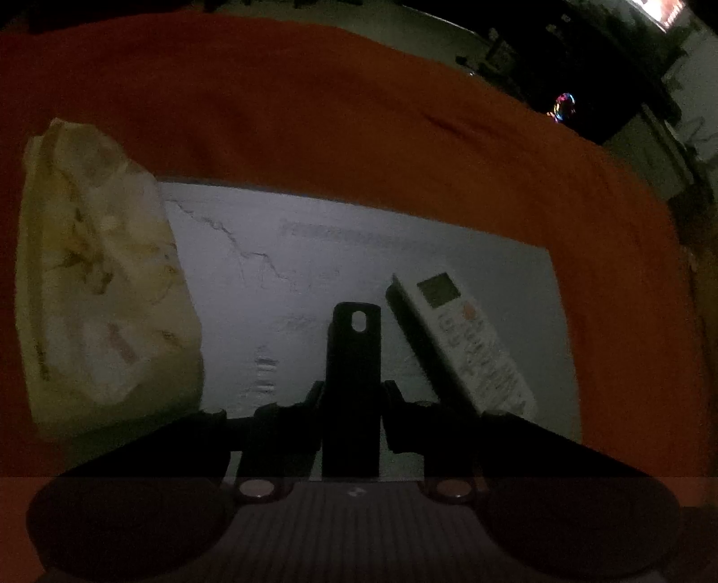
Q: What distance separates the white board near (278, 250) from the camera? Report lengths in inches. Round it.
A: ~8 in.
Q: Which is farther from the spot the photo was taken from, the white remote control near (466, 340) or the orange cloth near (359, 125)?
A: The orange cloth.
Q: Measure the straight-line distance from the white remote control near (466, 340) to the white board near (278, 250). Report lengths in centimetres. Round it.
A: ~13 cm.
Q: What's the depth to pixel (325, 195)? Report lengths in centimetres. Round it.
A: ~27 cm.
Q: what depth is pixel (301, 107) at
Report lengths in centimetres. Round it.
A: ~31 cm.
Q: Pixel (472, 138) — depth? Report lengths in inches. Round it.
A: ~15 in.
